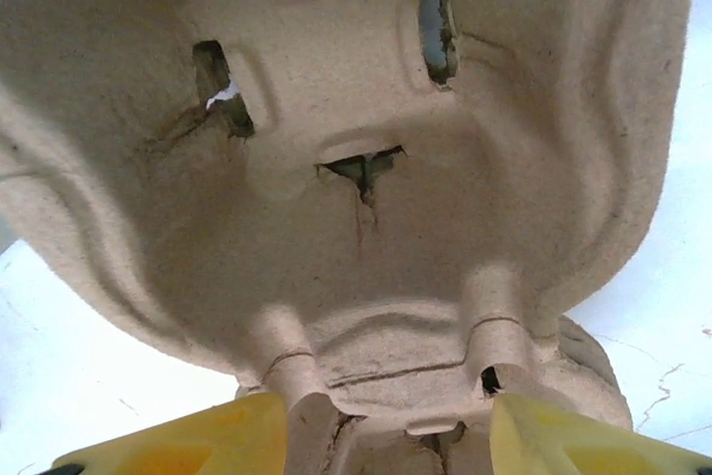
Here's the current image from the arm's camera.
Q: What's the move from fingertips to the top cup carrier at (361,140), per gripper axis? (Unit: cm)
A: Left 0.7 cm, then up 4.2 cm, then forward 5.2 cm.
